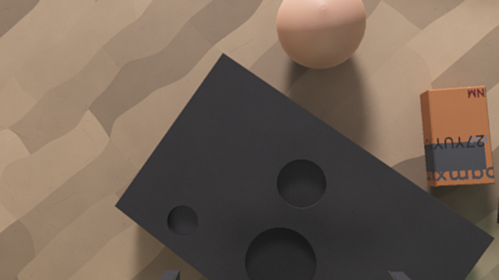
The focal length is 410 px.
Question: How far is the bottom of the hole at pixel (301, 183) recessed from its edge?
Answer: 0.6cm

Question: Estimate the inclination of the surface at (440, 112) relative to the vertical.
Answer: 90 deg

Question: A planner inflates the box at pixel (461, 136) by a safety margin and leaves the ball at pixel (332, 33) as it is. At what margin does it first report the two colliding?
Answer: 5.0cm

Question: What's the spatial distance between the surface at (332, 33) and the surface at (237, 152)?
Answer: 8.6cm

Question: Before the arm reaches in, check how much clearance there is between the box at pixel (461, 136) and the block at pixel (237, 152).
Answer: 0.8cm

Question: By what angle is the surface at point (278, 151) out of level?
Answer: 0 deg

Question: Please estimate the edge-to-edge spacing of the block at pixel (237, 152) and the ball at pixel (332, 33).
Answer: 2.2cm

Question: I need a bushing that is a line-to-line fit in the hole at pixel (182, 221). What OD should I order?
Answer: 1.9cm

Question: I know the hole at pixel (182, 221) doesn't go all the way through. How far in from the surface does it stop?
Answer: 0.5cm

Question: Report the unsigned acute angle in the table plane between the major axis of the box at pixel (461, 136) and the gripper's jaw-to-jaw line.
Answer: 87 deg

